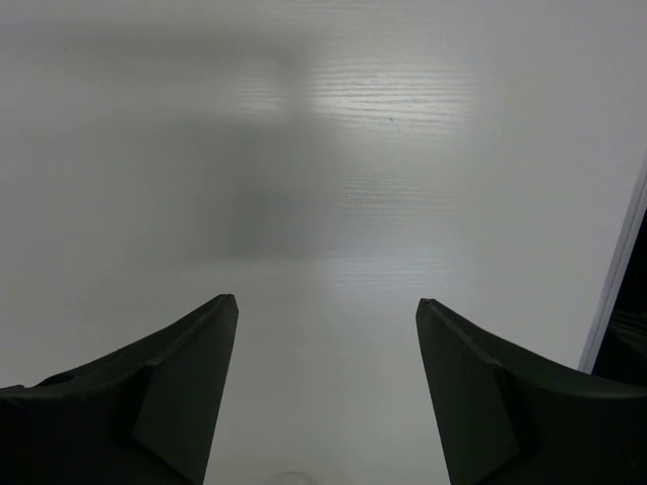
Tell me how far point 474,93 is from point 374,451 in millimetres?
340

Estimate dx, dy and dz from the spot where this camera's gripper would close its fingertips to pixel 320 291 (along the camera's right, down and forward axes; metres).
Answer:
(-0.005, 0.014, 0.176)

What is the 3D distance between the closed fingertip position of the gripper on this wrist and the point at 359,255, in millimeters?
170

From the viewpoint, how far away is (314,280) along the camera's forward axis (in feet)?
1.053

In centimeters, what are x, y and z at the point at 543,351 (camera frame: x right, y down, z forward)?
(20.0, 9.7, 37.1)

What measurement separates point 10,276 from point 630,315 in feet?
1.726

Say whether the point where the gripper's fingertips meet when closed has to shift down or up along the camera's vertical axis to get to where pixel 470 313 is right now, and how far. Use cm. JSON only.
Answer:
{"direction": "down", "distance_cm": 3.6}

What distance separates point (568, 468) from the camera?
0.059 metres

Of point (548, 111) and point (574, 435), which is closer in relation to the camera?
point (574, 435)

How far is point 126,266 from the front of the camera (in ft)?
0.992

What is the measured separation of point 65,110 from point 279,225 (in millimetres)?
160

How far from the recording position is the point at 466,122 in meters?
0.286

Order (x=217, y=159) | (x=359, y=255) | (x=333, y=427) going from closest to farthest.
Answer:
(x=217, y=159) → (x=359, y=255) → (x=333, y=427)

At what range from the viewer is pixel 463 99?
0.279 m

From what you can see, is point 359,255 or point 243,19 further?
point 359,255

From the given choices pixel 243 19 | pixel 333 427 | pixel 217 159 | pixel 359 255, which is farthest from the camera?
pixel 333 427

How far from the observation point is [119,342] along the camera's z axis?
326 mm

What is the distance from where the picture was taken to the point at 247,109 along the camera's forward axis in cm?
26.9

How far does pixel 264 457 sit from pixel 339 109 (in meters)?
0.329

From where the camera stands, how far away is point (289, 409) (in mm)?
368

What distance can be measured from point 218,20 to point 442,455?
1.426 feet

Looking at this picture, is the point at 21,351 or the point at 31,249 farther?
the point at 21,351

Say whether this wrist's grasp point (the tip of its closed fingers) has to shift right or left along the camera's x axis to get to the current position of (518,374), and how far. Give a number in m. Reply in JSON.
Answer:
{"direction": "right", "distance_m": 0.038}

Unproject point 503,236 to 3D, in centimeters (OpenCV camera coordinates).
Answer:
(14.1, -0.9, 32.3)

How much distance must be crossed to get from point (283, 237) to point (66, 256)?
0.163 m

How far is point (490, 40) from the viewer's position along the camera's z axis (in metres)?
0.266

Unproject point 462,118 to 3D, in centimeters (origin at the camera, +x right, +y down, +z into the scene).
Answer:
(9.4, -9.2, 28.4)
